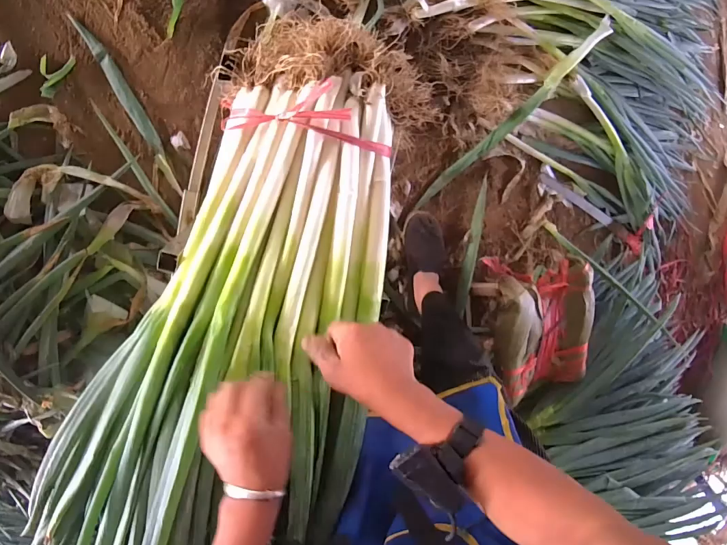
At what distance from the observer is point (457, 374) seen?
0.68 meters

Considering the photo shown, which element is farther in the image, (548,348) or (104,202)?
(548,348)

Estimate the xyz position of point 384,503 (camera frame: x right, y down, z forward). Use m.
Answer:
(0.034, 0.293, 0.481)

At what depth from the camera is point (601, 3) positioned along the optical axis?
0.69 m

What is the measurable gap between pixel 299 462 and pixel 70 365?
2.192 feet

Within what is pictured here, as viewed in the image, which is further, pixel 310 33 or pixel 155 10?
pixel 155 10

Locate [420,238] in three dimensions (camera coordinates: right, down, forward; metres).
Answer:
(0.127, -0.075, 0.924)

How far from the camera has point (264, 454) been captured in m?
0.35

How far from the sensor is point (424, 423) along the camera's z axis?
0.36 metres

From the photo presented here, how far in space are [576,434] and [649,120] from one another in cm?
88.0

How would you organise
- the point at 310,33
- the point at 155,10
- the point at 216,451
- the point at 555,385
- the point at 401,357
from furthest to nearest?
the point at 555,385 > the point at 155,10 > the point at 310,33 > the point at 401,357 > the point at 216,451

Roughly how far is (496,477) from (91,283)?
0.84m

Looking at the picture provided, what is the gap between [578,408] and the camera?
35.04 inches

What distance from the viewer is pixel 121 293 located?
2.709 ft

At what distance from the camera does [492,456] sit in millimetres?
329

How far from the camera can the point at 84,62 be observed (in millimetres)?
686

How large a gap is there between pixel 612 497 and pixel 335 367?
0.88 m

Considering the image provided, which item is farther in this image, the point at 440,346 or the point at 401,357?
the point at 440,346

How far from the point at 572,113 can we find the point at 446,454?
0.94 metres

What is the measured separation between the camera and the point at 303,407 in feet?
1.57

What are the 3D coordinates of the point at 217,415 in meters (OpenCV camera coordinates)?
(-0.133, 0.133, 0.356)

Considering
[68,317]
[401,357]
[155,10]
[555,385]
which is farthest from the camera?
[555,385]

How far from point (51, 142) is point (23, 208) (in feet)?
0.54
